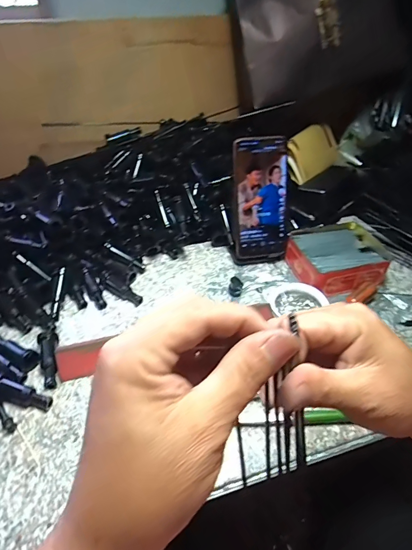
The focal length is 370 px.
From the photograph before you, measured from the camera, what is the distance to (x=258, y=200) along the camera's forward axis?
1.768 feet

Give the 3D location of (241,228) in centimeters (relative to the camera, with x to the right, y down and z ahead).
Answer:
(5.2, -6.8, 54.5)

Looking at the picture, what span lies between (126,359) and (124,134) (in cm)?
62.6

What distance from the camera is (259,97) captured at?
0.638 meters

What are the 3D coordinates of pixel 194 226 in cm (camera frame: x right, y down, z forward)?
(-1.8, -7.7, 59.8)

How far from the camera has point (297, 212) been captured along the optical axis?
60.0 cm

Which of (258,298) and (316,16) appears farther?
(316,16)

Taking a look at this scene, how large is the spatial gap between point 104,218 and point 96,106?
0.257 metres

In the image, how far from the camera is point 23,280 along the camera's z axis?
0.511 m

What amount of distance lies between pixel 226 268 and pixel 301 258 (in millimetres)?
114

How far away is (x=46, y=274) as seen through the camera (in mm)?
514

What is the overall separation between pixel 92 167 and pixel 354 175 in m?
0.481

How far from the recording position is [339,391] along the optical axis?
193 millimetres

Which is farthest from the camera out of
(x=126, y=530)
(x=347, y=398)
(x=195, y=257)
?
(x=195, y=257)

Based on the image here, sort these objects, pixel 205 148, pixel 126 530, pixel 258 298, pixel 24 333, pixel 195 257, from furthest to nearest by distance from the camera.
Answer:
pixel 205 148 > pixel 195 257 > pixel 258 298 > pixel 24 333 > pixel 126 530

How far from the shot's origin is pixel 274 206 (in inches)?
21.53

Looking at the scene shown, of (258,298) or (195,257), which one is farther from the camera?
(195,257)

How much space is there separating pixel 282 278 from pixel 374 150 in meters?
0.366

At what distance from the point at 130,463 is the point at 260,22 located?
67.2 cm

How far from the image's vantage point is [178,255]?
1.931 ft

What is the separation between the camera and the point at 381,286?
55.2 cm

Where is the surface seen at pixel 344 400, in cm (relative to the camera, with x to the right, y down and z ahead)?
(7.2, 6.5, 19.4)

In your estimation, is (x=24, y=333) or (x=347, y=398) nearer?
(x=347, y=398)
